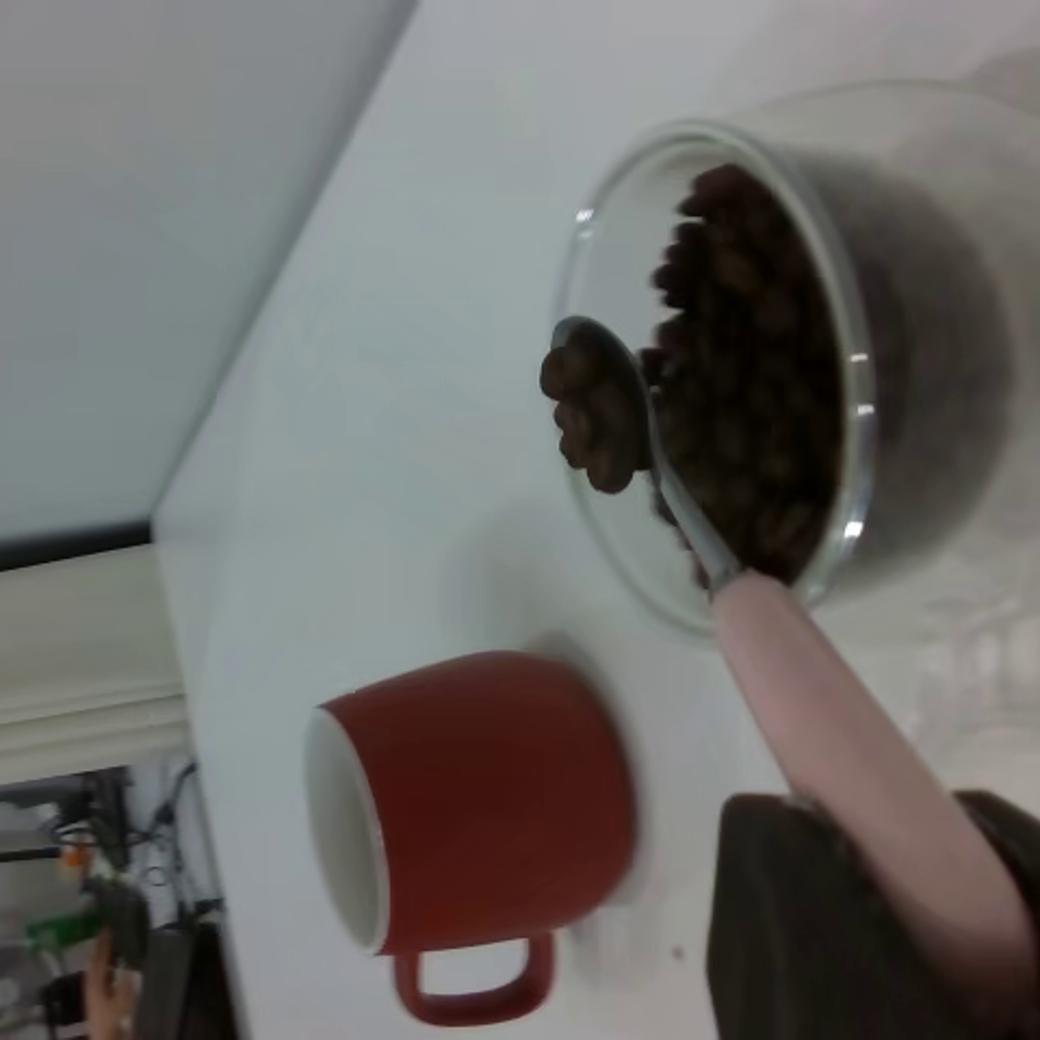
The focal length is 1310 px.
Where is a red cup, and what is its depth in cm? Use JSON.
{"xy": [469, 778], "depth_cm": 38.4}
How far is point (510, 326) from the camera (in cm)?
43.8
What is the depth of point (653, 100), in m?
0.346
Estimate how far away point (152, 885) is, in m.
1.691
